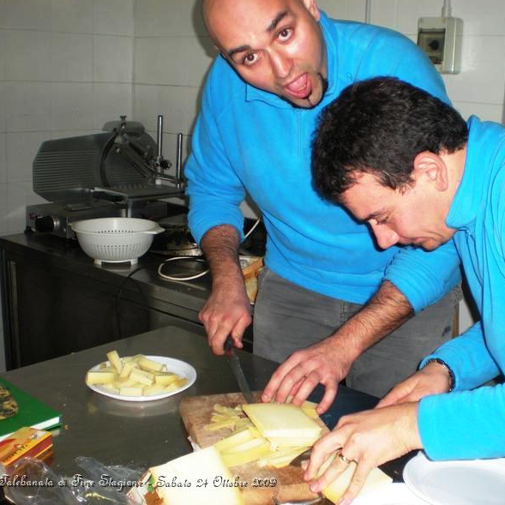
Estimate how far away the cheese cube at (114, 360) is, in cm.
145.1
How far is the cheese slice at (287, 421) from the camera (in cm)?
120.2
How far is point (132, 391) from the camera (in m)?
1.351
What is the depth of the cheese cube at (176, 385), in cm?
141.1
